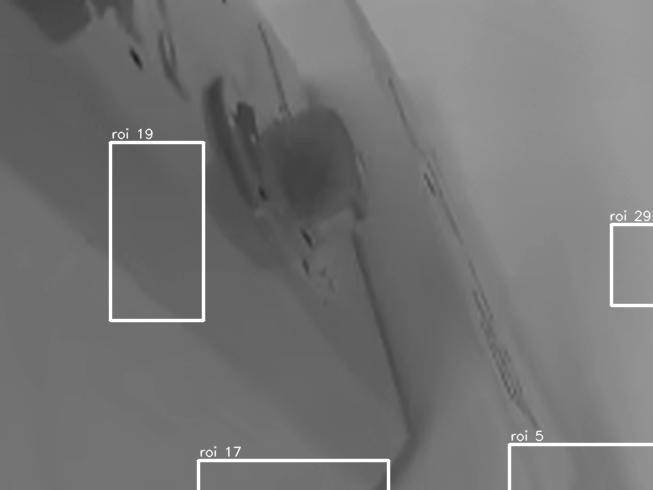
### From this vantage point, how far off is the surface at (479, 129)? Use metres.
Depth: 0.337 m.

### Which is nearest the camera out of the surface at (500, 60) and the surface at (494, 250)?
Going with the surface at (494, 250).

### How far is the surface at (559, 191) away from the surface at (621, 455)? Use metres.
0.097 m

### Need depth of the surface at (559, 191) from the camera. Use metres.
I'd say 0.308 m.

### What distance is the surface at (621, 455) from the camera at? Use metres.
Somewhere near 0.252 m.

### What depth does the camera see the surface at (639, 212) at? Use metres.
It's 0.291 m away.

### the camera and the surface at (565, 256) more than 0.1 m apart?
Yes.

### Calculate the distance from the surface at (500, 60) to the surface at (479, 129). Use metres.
Straight line: 0.034 m.

